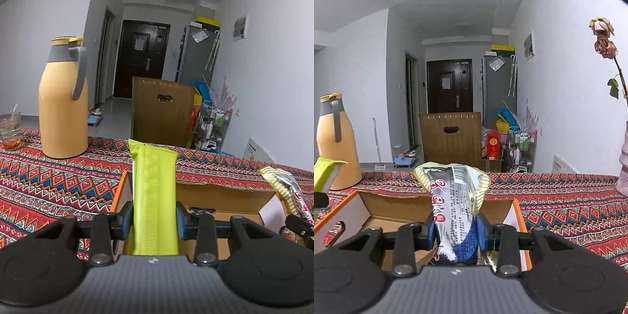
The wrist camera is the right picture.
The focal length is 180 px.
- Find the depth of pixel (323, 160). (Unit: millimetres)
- About 191 millimetres from the camera.
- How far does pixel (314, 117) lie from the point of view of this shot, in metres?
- It's about 2.389 metres away.
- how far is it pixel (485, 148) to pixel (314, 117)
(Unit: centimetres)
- The distance is about 321.7 centimetres.
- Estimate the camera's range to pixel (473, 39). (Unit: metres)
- Estimated at 3.748 metres.
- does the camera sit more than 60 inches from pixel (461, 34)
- yes
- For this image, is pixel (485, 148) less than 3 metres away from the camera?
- yes
